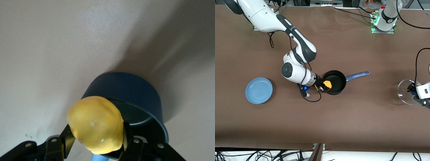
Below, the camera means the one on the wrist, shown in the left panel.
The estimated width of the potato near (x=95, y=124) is 2.0 inches.
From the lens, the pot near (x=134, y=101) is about 7.2 inches away.
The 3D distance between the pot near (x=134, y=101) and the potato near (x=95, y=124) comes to 3.2 inches.
